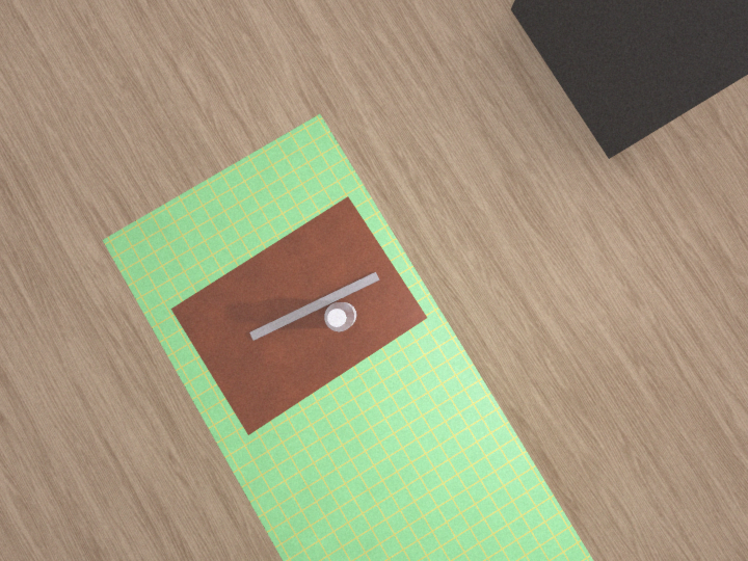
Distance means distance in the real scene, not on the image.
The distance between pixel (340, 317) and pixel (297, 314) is 0.18 metres.
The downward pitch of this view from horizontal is 86°.
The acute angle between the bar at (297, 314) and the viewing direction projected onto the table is 62°.
